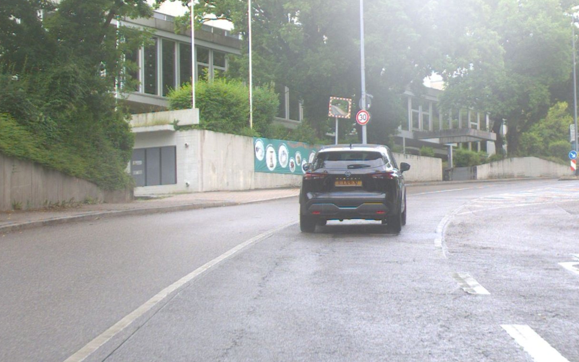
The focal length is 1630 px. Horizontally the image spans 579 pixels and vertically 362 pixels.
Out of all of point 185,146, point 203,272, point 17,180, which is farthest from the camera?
point 185,146

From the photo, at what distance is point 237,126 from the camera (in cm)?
6527

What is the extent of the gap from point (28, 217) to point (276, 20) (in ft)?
140

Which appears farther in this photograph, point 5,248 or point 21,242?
point 21,242

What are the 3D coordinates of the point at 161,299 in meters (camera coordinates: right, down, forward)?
(-1.29, 1.18, 16.37)

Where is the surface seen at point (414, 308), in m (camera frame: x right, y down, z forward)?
(1.19, 1.21, 15.50)

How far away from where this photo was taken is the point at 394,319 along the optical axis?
47.5 feet

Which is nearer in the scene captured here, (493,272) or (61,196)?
(493,272)

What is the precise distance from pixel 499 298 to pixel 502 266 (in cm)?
463

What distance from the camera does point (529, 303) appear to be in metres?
15.8

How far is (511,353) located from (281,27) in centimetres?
6555

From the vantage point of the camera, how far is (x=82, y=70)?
138 feet

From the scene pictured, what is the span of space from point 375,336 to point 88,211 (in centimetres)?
2291

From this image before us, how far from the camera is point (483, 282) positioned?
1841cm

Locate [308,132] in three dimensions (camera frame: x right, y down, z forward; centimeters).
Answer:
(87, -224, 7498)

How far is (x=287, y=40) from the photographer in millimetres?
73254

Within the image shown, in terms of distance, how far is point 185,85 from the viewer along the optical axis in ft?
215

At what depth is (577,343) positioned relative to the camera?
501 inches

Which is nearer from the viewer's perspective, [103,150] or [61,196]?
[61,196]

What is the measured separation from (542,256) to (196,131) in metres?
41.9

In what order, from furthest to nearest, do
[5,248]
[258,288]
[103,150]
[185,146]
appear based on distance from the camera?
[185,146] > [103,150] > [5,248] > [258,288]

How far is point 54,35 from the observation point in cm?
4314

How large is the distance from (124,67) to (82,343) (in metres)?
37.0
